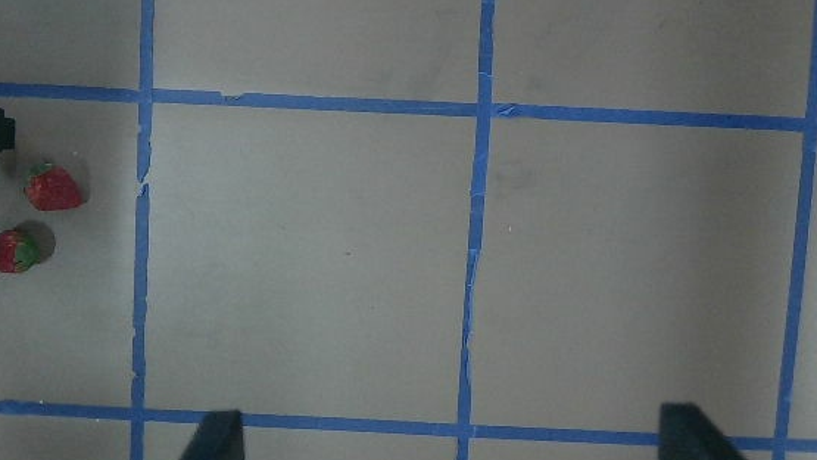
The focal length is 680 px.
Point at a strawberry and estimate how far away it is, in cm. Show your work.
Pixel: (50, 189)
Edge pixels: (39, 165), (61, 209)
Span in the image = sqrt((61 - 39)^2 + (209 - 165)^2) = 49 px
Physical span: about 3.4 cm
Depth = focal length * physical span / span in the image = 680 * 3.4 / 49 = 47.2 cm
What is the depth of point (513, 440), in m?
0.506
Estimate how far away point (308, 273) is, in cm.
49.8
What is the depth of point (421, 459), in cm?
50.8
